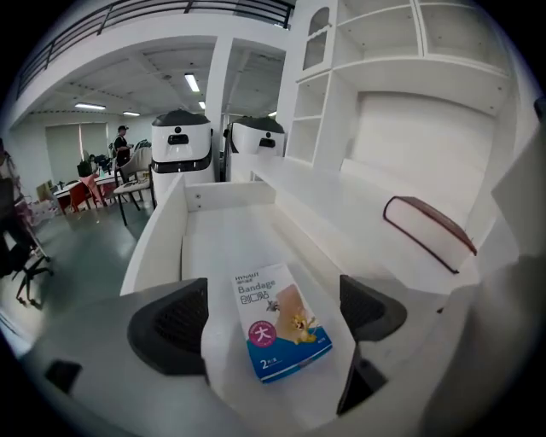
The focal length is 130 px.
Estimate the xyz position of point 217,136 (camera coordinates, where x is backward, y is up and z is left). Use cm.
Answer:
(-140.1, 102.2, 72.3)

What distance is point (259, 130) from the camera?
1.010 metres

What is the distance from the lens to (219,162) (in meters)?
1.591

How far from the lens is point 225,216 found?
338 mm

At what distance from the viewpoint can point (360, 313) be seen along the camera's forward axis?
0.074 m

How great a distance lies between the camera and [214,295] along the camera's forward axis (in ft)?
0.488

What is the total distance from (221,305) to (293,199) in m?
0.183

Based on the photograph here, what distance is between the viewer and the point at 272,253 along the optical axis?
0.790ft

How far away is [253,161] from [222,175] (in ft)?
4.436

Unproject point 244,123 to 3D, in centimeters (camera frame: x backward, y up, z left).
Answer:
(-99.0, 83.6, 27.3)

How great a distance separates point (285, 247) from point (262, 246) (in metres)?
0.048

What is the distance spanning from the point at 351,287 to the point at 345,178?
495 millimetres

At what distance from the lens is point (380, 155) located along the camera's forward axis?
20.72 inches

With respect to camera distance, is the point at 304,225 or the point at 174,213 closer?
the point at 174,213

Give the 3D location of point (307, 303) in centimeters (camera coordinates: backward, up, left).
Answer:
(-14.5, -11.3, -4.2)

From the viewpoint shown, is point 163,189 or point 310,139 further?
point 163,189

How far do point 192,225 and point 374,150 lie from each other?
881mm

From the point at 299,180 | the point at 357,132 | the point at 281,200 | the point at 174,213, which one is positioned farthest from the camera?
the point at 357,132

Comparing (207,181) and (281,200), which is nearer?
(281,200)

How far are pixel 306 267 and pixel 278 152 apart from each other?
4.023 feet

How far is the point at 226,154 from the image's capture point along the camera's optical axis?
1277mm

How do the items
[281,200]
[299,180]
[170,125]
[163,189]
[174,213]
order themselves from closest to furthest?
1. [174,213]
2. [299,180]
3. [281,200]
4. [170,125]
5. [163,189]

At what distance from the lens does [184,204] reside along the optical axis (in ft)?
0.966
